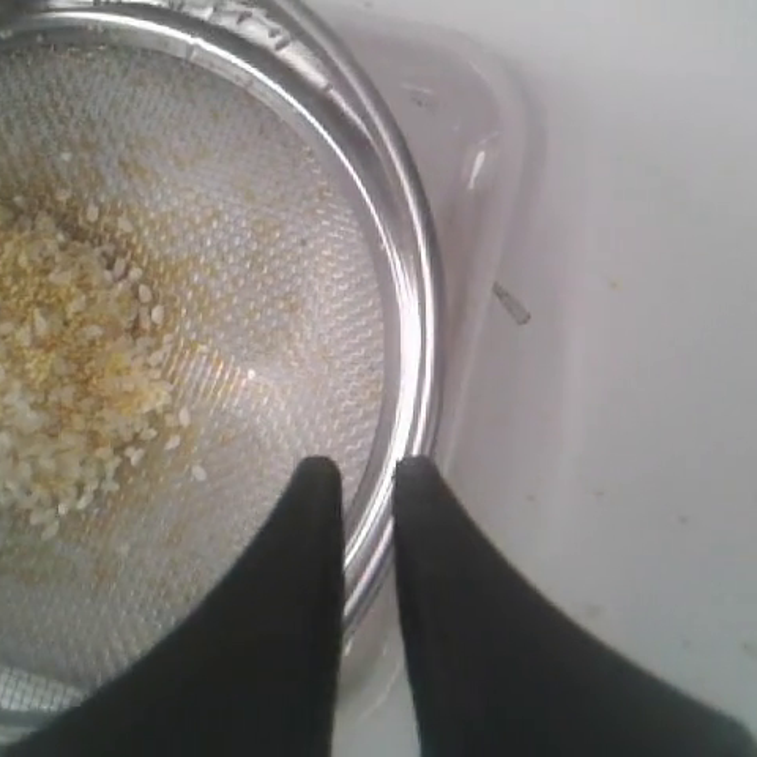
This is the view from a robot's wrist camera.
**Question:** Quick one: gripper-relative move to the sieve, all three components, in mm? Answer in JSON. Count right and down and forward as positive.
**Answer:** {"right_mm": -35, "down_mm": -54, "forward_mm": 123}

